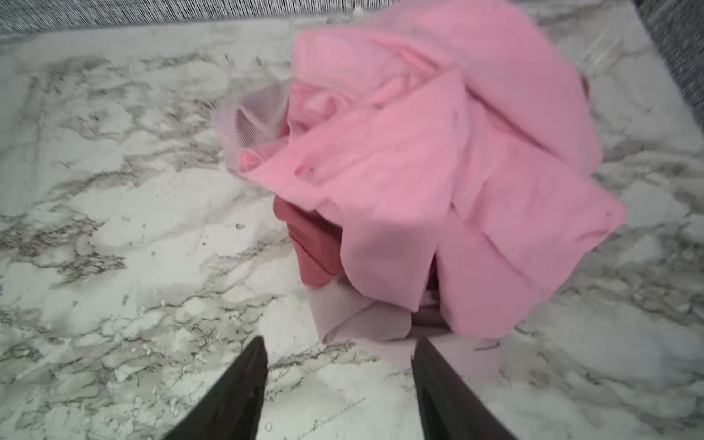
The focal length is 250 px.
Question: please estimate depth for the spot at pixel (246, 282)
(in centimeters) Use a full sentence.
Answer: In camera coordinates, the spot at pixel (246, 282) has a depth of 21.9 centimetres.

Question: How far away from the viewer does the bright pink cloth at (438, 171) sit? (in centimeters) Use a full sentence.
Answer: The z-distance from the camera to the bright pink cloth at (438, 171) is 12.5 centimetres.

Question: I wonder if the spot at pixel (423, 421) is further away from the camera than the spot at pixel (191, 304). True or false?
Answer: False

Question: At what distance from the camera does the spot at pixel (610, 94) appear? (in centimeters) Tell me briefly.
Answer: The depth of the spot at pixel (610, 94) is 25.6 centimetres.

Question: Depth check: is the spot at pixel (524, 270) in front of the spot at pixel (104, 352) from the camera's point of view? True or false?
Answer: True

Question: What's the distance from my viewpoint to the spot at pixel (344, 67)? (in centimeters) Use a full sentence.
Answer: The estimated depth of the spot at pixel (344, 67) from the camera is 16.3 centimetres.

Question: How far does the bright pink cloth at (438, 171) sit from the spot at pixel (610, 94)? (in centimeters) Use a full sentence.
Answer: Taking depth into account, the spot at pixel (610, 94) and the bright pink cloth at (438, 171) are 28.2 centimetres apart.

